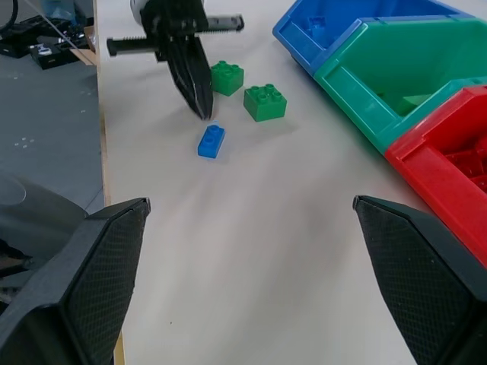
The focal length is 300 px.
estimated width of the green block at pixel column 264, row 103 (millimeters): 40
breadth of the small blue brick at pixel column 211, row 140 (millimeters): 16
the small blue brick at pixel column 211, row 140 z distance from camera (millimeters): 249
